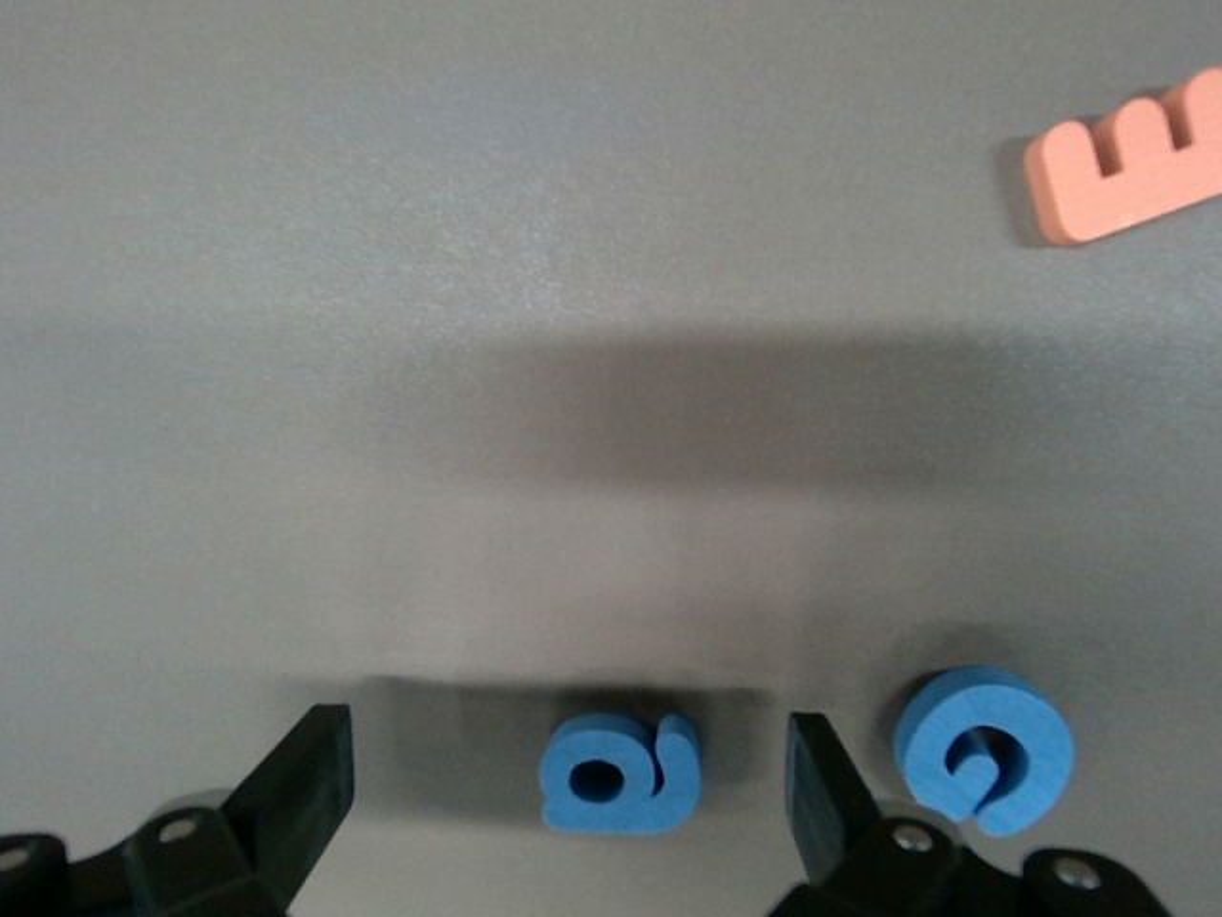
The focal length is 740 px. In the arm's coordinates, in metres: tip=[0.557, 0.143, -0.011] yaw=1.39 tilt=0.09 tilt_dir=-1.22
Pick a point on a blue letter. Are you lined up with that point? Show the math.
Blue letter: pixel (619, 774)
Spot straight below the gripper: (570, 746)
Error right in the picture ≈ 0.012 m
Error up in the picture ≈ -0.003 m
Picture right, in the arm's axes = (cos(yaw), sin(yaw)) = (cos(1.39), sin(1.39)) = (0.180, 0.984)
Picture up, in the arm's axes = (-sin(yaw), cos(yaw)) = (-0.984, 0.180)
Move = error right * picture right + error up * picture up = 0.012 * (0.180, 0.984) + (-0.003) * (-0.984, 0.180) = (0.005, 0.011) m
New position = tip + move = (0.557, 0.143) + (0.005, 0.011) = (0.562, 0.154) m
Length of the move = sqrt(0.005^2 + 0.011^2) = 0.012 m
Lined up (within 0.02 m)? 0.012 < 0.02, so yes
